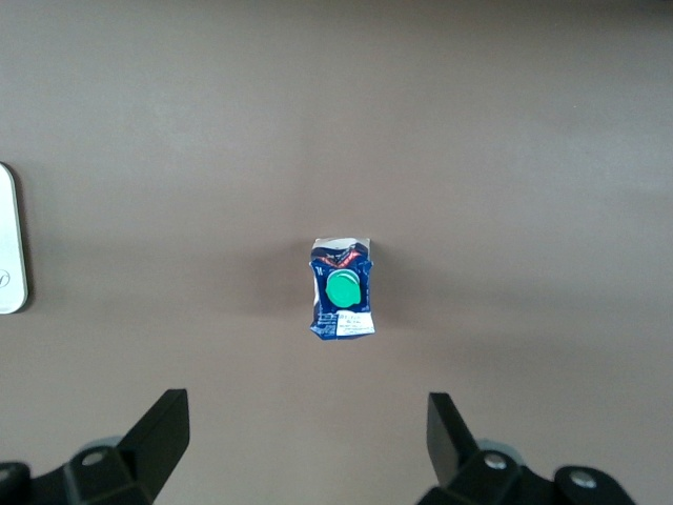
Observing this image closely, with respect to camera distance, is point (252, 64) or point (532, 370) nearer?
point (252, 64)

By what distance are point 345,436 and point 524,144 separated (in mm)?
489

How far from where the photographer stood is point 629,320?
572mm

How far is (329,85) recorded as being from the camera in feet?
1.744

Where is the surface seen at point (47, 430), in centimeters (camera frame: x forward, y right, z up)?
(62.7, -45.3, -27.5)

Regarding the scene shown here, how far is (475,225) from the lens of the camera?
0.556 m

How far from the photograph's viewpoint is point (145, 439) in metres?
0.117

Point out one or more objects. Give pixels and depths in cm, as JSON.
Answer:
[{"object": "milk", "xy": [343, 289], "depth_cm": 39.5}]

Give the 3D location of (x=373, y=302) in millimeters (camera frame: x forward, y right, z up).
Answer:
(578, 49, -68)

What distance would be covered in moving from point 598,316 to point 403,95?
413mm

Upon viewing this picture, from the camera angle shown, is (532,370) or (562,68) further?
(532,370)

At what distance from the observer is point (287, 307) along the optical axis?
0.583 m

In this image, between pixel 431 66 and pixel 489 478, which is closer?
pixel 489 478

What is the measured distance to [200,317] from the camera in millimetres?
589

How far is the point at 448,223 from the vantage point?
557mm

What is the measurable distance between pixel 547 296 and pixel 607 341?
0.372ft

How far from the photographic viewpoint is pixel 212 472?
2.071 feet

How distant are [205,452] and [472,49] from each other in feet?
2.273
